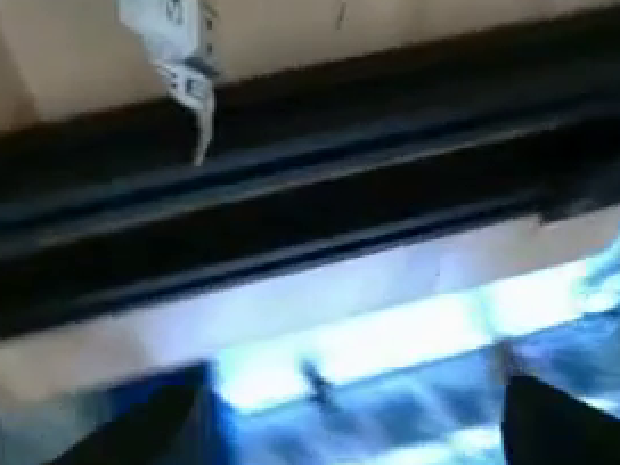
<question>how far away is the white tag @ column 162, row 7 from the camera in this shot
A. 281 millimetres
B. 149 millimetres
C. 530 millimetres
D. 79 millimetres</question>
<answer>B. 149 millimetres</answer>
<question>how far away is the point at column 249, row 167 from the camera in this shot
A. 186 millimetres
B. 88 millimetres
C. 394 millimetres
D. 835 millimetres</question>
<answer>A. 186 millimetres</answer>
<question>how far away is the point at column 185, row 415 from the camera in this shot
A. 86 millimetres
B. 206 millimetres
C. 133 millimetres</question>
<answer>A. 86 millimetres</answer>
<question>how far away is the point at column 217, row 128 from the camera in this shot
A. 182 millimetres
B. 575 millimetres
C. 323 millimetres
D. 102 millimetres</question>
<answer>A. 182 millimetres</answer>
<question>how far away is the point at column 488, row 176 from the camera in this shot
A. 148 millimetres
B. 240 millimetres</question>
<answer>B. 240 millimetres</answer>
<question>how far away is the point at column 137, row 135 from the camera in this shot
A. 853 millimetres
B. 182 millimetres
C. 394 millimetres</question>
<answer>B. 182 millimetres</answer>
